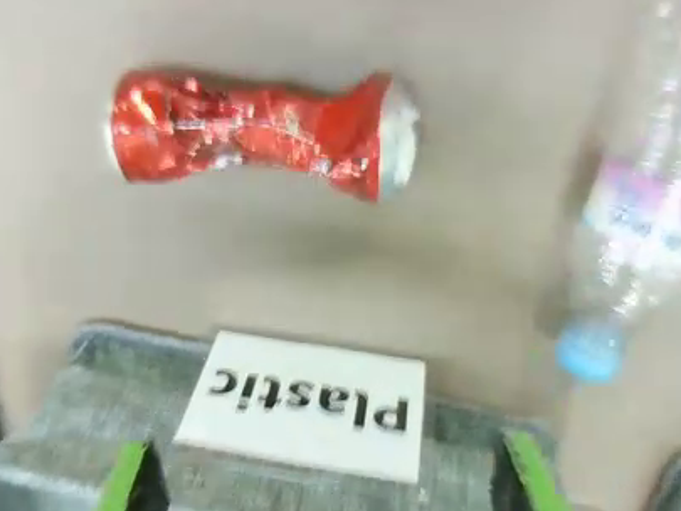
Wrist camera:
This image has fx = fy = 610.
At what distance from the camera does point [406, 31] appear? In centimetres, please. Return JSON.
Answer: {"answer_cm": 26}
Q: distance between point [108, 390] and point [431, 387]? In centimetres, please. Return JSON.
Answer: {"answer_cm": 16}
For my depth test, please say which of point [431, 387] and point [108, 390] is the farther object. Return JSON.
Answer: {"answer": "point [431, 387]"}
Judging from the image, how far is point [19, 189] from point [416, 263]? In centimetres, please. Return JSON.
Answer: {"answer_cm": 22}
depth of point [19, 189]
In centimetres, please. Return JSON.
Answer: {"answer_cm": 30}
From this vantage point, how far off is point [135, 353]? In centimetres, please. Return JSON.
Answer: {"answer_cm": 31}
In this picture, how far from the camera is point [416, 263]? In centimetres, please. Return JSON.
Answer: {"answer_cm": 29}
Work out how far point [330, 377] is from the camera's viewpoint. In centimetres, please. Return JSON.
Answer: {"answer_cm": 29}
